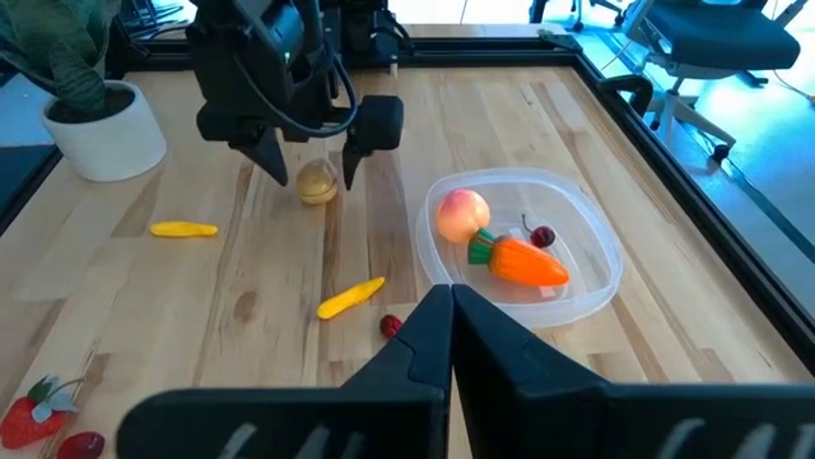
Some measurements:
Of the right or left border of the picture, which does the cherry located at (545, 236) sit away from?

Left

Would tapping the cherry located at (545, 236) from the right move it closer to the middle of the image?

Yes

